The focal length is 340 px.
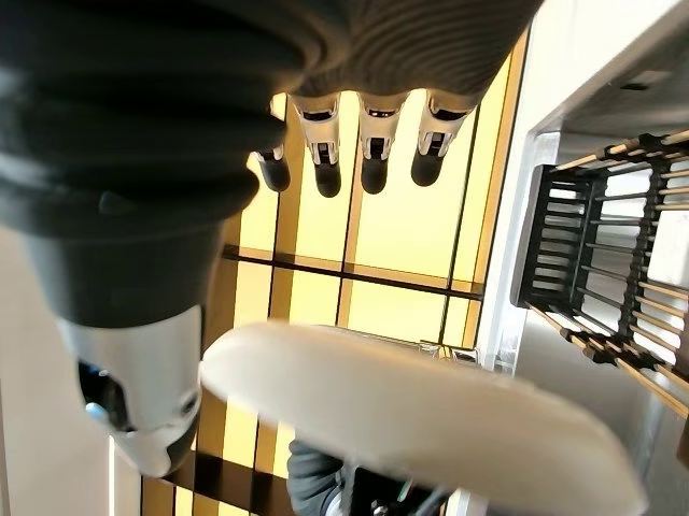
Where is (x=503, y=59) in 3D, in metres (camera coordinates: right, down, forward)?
(0.043, -0.053, 0.084)

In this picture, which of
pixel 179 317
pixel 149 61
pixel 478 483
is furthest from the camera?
pixel 478 483

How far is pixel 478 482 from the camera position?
0.12 metres

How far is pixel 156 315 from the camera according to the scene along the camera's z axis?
0.07m

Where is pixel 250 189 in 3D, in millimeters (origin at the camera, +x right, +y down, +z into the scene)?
(-15, -16, 65)

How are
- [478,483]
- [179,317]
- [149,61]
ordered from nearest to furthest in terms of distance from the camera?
[149,61], [179,317], [478,483]

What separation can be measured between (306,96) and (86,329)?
0.267 feet

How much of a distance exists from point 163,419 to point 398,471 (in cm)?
8.6

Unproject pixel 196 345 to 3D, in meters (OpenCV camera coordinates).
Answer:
(-0.030, 0.016, 0.077)

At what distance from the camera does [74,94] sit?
4.3 centimetres

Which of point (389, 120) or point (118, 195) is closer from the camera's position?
point (118, 195)

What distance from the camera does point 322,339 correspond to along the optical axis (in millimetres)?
140

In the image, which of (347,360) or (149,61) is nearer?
(149,61)

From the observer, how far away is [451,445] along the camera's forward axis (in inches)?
4.74

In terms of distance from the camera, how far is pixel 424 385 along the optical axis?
0.13 m

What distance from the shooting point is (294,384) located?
13.2 centimetres

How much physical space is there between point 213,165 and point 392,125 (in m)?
0.10

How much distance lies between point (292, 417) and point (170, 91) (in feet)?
0.38

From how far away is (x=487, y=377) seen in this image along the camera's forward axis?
0.13 m

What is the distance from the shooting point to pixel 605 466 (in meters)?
0.12

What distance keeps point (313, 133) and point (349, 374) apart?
0.325 ft

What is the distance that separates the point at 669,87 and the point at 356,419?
1.064ft

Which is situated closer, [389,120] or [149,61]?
[149,61]
